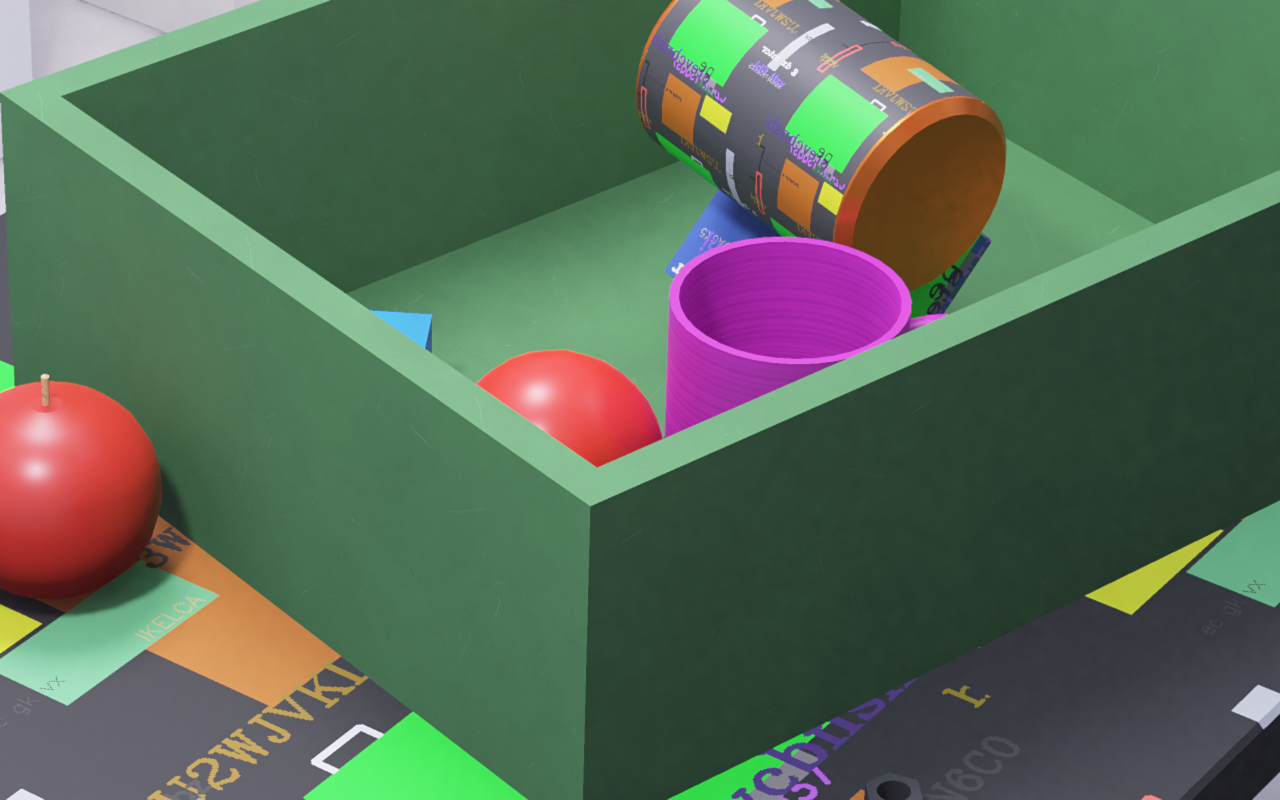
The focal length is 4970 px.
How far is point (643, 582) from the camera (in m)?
1.438
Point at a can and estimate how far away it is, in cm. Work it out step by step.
Pixel: (824, 128)
Endpoints: (662, 15), (977, 235)
Size in pixels = sqrt((977 - 662)^2 + (235 - 15)^2) = 384 px
Physical size ≈ 12.7 cm
Distance from the camera = focal length * physical size / size in pixels = 4970 * 12.7 / 384 = 164.4 cm
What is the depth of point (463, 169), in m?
1.734
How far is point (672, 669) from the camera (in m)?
1.465
